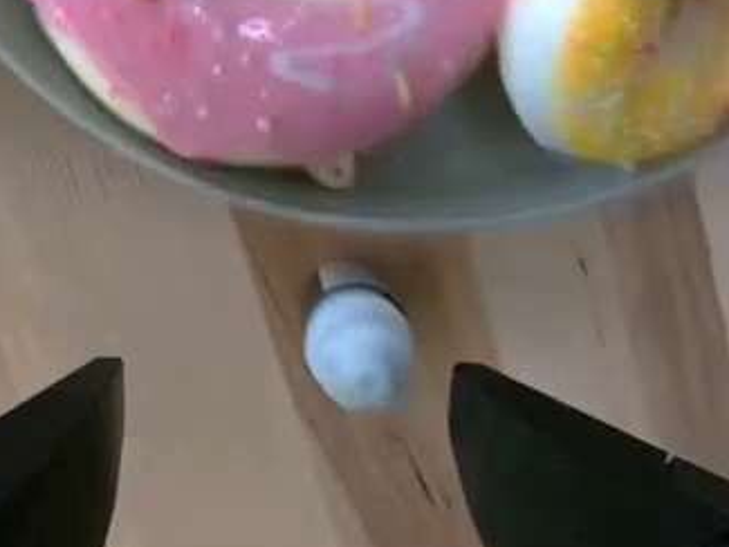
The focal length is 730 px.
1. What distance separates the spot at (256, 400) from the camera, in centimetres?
15.2 cm
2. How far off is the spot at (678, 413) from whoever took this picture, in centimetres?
16.1 cm
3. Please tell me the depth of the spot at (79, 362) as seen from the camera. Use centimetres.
14.7 cm
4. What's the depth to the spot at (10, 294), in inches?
5.6 in
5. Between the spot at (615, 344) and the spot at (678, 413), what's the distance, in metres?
0.020 m
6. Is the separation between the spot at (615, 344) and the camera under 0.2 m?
yep
